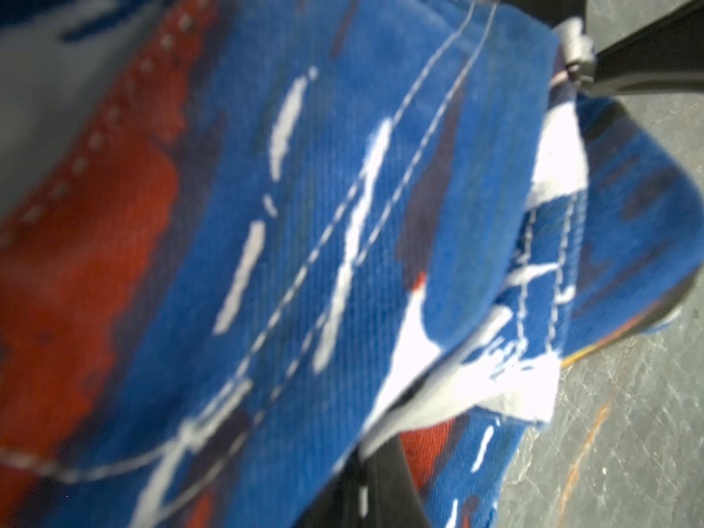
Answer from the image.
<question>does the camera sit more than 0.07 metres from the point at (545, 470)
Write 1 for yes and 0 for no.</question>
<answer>1</answer>
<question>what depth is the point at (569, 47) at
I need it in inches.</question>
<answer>3.1 inches</answer>
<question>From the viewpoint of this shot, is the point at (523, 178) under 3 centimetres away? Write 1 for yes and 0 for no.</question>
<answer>0</answer>
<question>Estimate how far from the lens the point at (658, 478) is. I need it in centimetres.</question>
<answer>16.7 centimetres</answer>
